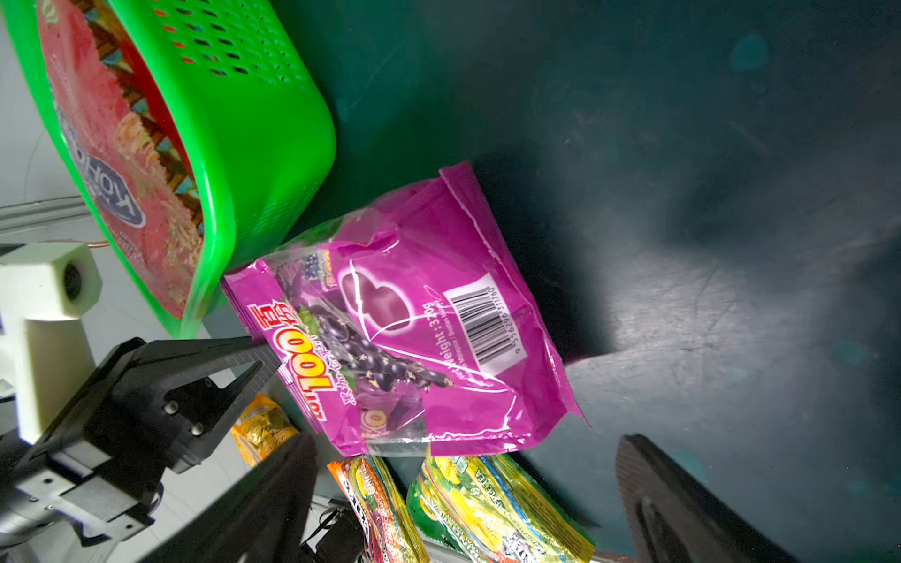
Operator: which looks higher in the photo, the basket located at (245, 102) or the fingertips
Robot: the basket located at (245, 102)
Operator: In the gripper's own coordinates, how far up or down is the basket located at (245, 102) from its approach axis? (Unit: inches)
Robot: up: 3.5 in
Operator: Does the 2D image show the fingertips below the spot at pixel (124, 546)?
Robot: no
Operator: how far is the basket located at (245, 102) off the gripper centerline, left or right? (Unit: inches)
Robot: left: 4.2 in
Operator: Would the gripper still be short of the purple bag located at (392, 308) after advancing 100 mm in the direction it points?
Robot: no
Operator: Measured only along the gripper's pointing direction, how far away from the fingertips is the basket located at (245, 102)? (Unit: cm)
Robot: 11.5 cm
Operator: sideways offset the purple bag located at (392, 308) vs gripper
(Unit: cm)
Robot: left: 2.8 cm
